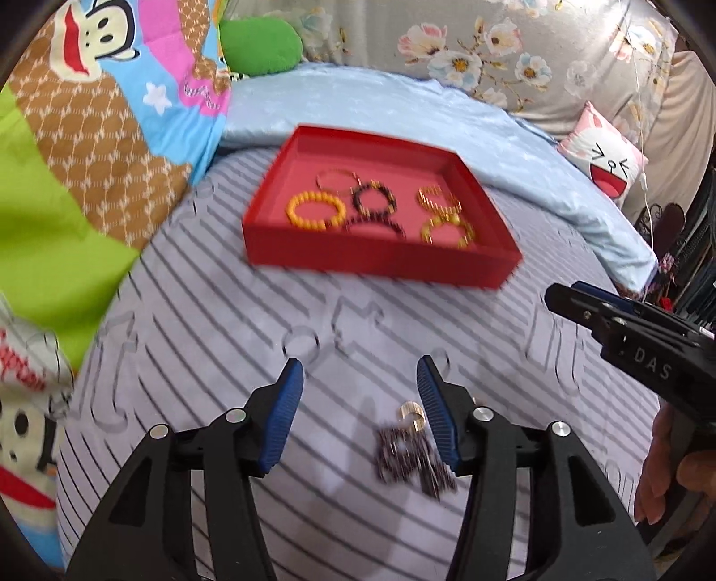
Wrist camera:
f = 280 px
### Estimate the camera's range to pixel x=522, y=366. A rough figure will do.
8 inches

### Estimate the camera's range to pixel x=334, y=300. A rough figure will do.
8 inches

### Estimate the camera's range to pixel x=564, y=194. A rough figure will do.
17 inches

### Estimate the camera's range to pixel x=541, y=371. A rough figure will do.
8 inches

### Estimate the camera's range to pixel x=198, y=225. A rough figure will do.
9 inches

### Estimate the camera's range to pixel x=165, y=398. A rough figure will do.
5 inches

